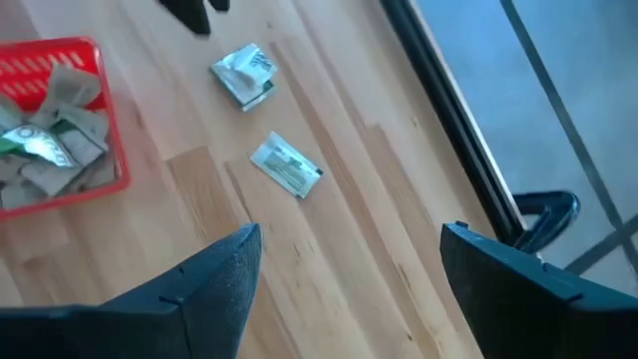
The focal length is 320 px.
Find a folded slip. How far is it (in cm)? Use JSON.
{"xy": [244, 74], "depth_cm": 30.3}
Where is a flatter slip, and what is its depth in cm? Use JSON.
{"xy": [286, 166], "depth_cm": 30.7}
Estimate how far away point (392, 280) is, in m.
0.320
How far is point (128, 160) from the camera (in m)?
0.274
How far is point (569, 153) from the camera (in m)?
1.440
